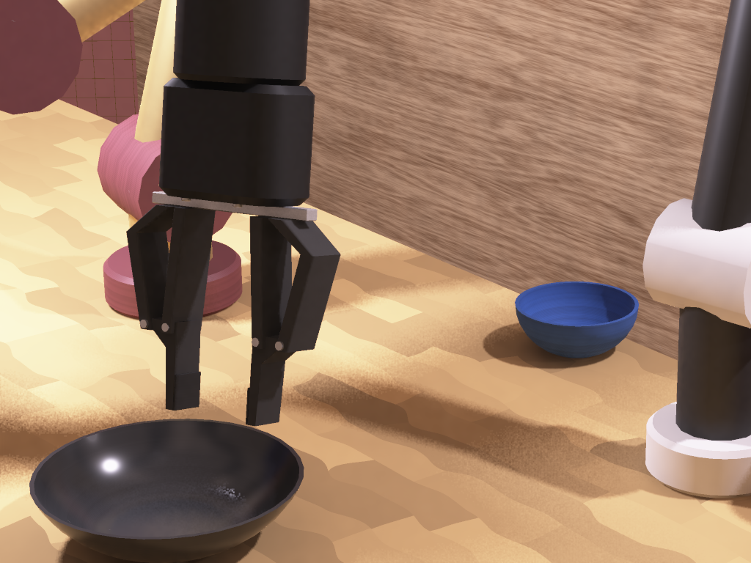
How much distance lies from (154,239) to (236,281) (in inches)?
26.28

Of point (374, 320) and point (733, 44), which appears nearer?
point (733, 44)

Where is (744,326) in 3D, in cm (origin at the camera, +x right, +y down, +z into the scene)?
(24.4, 3.0, 142.8)

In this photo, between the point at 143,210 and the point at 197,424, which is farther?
the point at 143,210

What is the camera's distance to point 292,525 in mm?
1426

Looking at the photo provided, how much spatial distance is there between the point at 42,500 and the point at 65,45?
0.330 metres

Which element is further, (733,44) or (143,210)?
(143,210)

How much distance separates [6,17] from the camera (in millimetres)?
1488

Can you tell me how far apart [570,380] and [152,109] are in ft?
1.335

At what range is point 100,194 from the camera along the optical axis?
2084mm

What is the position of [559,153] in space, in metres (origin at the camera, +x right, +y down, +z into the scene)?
(0.196, -0.136, 2.295)

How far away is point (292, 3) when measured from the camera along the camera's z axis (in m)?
1.065

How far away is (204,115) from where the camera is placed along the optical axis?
1.075 metres

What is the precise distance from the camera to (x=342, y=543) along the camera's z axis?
1.401 meters

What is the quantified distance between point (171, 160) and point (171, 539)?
1.055 ft

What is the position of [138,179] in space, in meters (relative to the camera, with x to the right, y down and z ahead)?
(-0.189, -0.082, 1.726)

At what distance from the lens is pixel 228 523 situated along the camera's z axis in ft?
4.668

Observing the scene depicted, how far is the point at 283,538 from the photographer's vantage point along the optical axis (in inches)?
55.50

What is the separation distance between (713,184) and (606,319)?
32.5 centimetres

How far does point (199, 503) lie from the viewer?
145.0 cm

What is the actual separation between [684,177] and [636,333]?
0.647 ft
